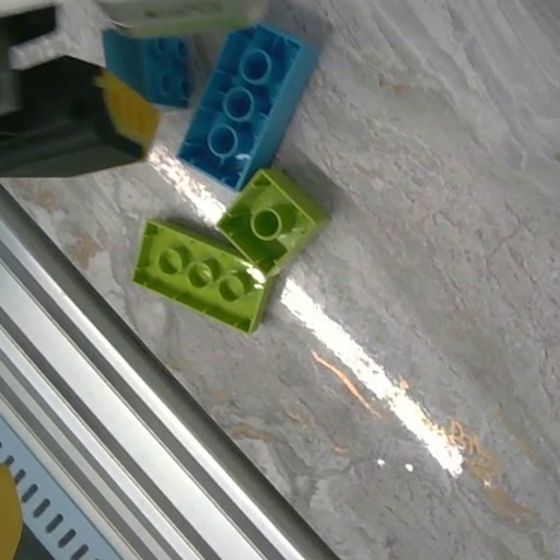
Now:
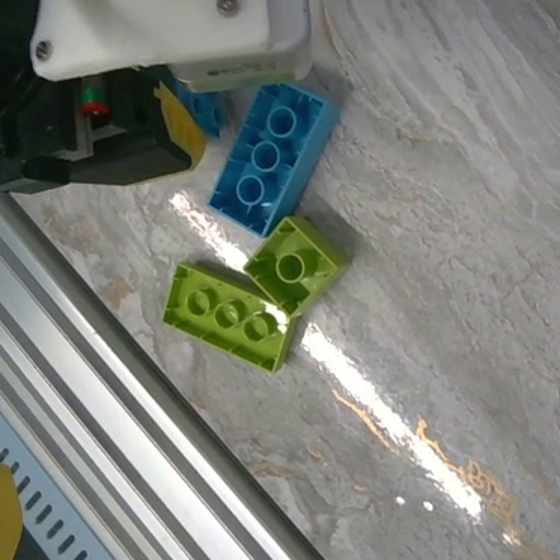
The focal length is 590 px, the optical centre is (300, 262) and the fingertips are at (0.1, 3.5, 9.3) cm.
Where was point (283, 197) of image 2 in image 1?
[258, 149]
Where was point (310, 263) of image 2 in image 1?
[287, 219]
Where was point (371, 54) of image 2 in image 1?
out of view
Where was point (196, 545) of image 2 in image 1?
[179, 514]
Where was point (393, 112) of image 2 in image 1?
[376, 56]
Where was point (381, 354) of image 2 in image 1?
[362, 314]
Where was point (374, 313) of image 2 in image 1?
[354, 271]
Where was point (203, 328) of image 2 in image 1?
[176, 288]
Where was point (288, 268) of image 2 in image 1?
[264, 224]
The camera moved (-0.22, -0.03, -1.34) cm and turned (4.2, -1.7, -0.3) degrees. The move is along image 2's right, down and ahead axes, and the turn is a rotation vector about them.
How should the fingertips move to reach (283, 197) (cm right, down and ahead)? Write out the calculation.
In image 1: (258, 149)
Lens distortion: small
Without the rotation = (258, 149) rotated by (-4.2, 1.7, 0.3) degrees = (276, 193)
Parallax in x = 276 − 283 = -7 px, too small to triangulate
Depth ≈ 25.0 cm
Right of the camera = (x − centre x) × depth / focal length = (283 − 300) × 25.0 / 590 = -0.7 cm
Down from the camera = (y − centre y) × depth / focal length = (197 − 262) × 25.0 / 590 = -2.8 cm
From the fingertips = (right, down, depth) − fingertips = (-0.7, -2.8, 25.0) − (0.1, 3.5, 9.3) = (-0.8, -6.3, 15.7) cm
Is that point where the fingertips would close? no
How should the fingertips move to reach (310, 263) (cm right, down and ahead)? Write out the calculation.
In image 1: (287, 219)
Lens distortion: small
Without the rotation = (287, 219) rotated by (-4.2, 1.7, 0.3) degrees = (305, 262)
Parallax in x = 305 − 310 = -5 px, too small to triangulate
Depth ≈ 25.5 cm
Right of the camera = (x − centre x) × depth / focal length = (310 − 300) × 25.5 / 590 = 0.4 cm
Down from the camera = (y − centre y) × depth / focal length = (263 − 262) × 25.5 / 590 = 0.0 cm
From the fingertips = (right, down, depth) − fingertips = (0.4, 0.0, 25.5) − (0.1, 3.5, 9.3) = (0.3, -3.5, 16.2) cm
Is that point where the fingertips would close? no
